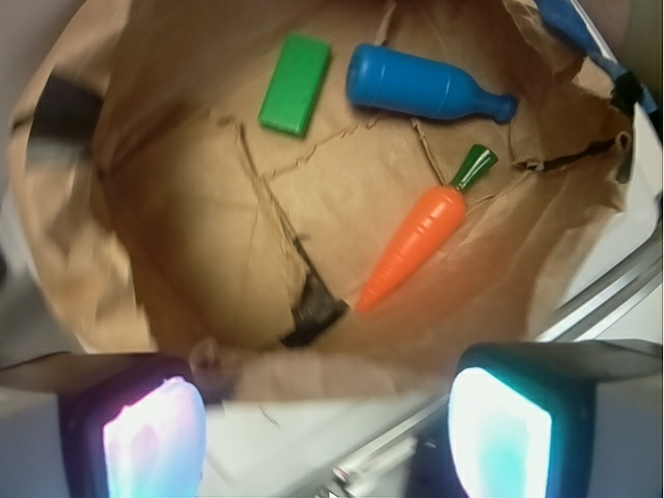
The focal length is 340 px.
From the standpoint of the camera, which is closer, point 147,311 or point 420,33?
point 147,311

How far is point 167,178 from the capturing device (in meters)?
0.228

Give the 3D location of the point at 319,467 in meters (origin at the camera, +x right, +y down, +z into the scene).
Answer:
(0.003, 0.155, 0.242)

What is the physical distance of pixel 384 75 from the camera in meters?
0.189

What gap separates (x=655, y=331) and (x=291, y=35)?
0.346 meters

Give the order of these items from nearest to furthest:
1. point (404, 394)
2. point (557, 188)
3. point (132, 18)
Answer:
point (404, 394) → point (132, 18) → point (557, 188)

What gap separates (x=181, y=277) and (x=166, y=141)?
0.302 ft

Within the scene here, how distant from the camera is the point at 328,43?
0.226m

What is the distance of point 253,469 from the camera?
0.793 ft

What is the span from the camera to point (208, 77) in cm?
22.3

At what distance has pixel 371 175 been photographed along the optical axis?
0.229 m

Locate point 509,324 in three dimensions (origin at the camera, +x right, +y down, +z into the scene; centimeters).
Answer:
(7.4, 2.7, 12.8)

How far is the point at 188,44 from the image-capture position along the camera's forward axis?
0.673 feet

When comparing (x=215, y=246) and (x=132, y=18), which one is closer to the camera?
(x=132, y=18)

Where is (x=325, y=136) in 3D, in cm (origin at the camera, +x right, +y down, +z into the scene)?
(0.7, -7.9, 22.8)

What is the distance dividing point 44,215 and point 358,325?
17.3 cm

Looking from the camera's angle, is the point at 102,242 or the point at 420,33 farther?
the point at 420,33

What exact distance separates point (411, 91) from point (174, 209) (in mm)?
167

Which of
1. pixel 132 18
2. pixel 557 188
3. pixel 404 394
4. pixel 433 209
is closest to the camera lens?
pixel 404 394

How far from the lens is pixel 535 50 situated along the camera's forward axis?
146 millimetres

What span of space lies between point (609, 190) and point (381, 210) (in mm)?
131

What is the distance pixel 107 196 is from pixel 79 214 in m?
0.096

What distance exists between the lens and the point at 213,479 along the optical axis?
241mm
